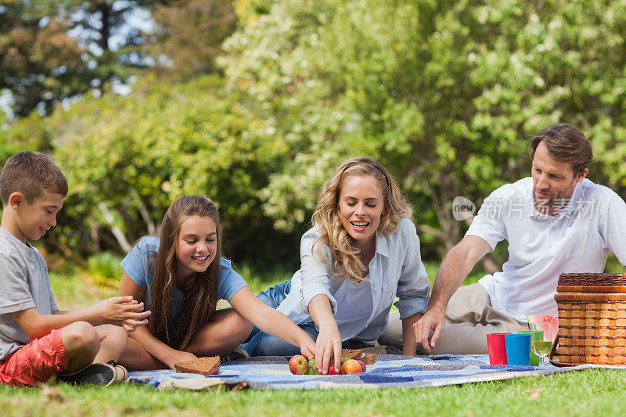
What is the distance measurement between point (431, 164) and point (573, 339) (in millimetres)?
6488

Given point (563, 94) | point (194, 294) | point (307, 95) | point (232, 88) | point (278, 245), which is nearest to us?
point (194, 294)

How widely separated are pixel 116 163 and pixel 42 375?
7923 millimetres

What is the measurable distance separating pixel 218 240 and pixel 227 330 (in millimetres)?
543

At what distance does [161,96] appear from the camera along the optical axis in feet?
46.6

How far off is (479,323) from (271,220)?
27.2 ft

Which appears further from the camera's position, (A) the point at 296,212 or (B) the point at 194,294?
(A) the point at 296,212

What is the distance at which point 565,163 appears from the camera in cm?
430

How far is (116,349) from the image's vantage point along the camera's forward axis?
3578 millimetres

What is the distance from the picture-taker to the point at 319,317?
351 cm

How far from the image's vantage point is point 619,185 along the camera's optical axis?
10.9 meters

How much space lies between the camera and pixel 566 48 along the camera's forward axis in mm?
9688

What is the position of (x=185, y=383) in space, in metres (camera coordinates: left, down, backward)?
(0.59, 0.81, -3.09)

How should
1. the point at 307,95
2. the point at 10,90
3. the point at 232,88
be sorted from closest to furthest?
the point at 307,95 → the point at 232,88 → the point at 10,90

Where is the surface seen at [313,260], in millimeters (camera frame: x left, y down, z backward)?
(-2, 301, -3887)

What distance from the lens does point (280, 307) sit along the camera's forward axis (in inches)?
171

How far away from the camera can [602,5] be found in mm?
8938

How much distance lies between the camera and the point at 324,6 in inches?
424

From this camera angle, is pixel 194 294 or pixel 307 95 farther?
pixel 307 95

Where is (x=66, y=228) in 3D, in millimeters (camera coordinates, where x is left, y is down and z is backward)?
(4585, 378, -12375)

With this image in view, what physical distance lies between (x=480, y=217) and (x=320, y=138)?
584 centimetres

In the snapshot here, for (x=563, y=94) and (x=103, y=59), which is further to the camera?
(x=103, y=59)

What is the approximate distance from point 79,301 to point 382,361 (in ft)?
20.2
